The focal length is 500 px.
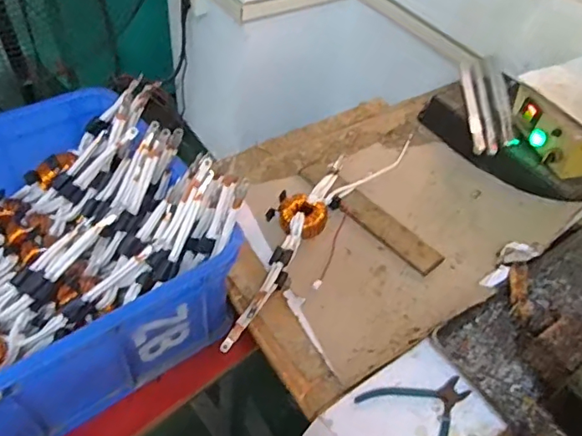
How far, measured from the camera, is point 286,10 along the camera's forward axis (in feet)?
4.607

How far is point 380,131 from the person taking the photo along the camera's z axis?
1069 mm

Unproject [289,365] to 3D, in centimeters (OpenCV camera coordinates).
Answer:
(-0.2, 20.6, 70.3)

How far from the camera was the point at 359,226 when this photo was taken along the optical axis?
2.885 ft

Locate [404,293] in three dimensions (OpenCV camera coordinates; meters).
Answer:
(0.179, 0.120, 0.796)

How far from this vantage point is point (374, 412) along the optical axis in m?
0.638

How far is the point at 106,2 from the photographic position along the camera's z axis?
179.0 centimetres

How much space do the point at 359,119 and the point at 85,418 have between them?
2.490 ft

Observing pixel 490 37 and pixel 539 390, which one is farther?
pixel 490 37

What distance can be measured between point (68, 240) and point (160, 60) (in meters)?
1.416

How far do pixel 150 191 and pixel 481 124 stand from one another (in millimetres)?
646

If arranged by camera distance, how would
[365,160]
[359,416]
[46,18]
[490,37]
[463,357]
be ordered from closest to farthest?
1. [359,416]
2. [463,357]
3. [365,160]
4. [490,37]
5. [46,18]

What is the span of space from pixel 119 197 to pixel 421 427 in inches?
20.58

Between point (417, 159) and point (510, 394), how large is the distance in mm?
496

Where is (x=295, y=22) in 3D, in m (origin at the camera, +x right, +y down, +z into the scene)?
(0.013, -0.556, 1.426)

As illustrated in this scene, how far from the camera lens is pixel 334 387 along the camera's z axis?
0.678 metres

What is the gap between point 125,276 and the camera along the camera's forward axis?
0.686m

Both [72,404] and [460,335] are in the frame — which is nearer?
[72,404]

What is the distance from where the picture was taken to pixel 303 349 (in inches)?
28.32

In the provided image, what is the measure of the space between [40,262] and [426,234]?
2.008ft

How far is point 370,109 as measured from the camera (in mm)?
1112

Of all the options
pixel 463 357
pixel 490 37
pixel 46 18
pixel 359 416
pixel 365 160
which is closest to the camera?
pixel 359 416

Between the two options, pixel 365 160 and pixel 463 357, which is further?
pixel 365 160
